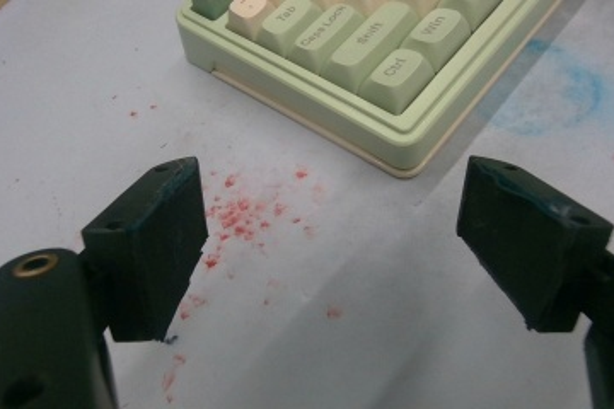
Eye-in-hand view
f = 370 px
Move the Ctrl key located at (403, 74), not the camera: which way, horizontally, gets it centred in the image?
=> left
what move in the camera's directions, left/right, up/down and forward/back, gets the keyboard located at (377, 69) to where the Ctrl key located at (403, 74) is?
=> 0.008 metres to the right / 0.003 metres down / 0.005 metres back
Does the Ctrl key measure more than 0.0094 metres in width? Write 1 for yes and 0 for no.
=> 1
